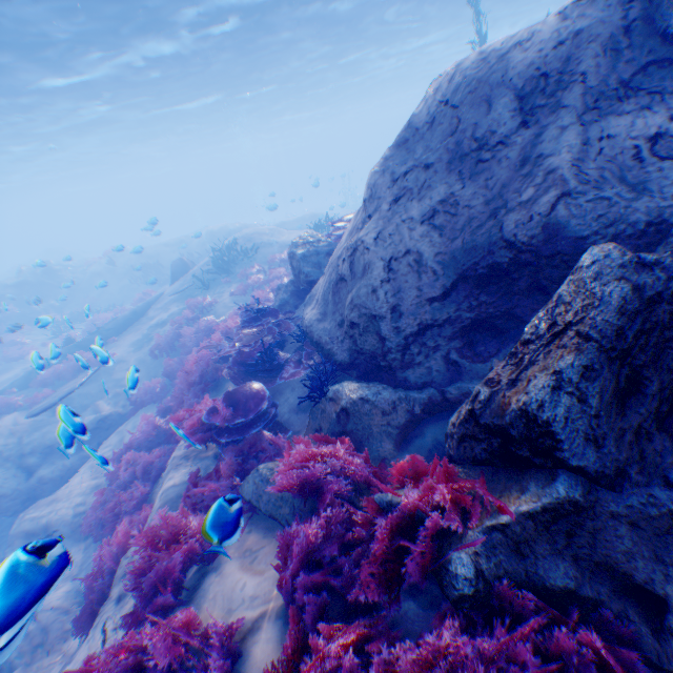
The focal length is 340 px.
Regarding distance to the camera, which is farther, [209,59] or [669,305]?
[209,59]

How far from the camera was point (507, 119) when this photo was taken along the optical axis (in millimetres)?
4242

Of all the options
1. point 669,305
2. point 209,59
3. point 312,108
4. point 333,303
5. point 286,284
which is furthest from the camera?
point 312,108

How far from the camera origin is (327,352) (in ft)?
21.0

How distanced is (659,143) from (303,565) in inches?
220

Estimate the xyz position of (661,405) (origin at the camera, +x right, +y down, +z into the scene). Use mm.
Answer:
(2380, 504, 2461)

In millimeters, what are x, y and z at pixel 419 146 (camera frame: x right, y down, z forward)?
(1292, -2970, 5266)

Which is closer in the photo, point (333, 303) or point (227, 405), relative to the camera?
point (227, 405)

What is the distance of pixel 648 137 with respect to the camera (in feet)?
11.7

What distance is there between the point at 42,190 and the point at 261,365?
239 feet

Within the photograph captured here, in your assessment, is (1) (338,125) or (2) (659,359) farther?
(1) (338,125)

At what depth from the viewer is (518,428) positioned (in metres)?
2.72

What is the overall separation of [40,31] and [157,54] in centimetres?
587

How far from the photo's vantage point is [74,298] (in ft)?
85.7

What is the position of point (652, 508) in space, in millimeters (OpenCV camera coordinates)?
(2186, 1190, 2328)

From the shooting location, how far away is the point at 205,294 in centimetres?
1579

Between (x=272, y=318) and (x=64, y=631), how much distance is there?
703 centimetres

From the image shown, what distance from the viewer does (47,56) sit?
15477mm

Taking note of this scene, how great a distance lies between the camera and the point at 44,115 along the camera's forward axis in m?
22.6

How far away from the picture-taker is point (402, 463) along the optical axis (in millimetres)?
3502

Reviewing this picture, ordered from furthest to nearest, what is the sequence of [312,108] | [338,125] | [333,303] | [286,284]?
[338,125] → [312,108] → [286,284] → [333,303]

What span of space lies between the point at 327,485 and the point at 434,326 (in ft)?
8.82

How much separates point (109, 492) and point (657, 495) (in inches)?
365
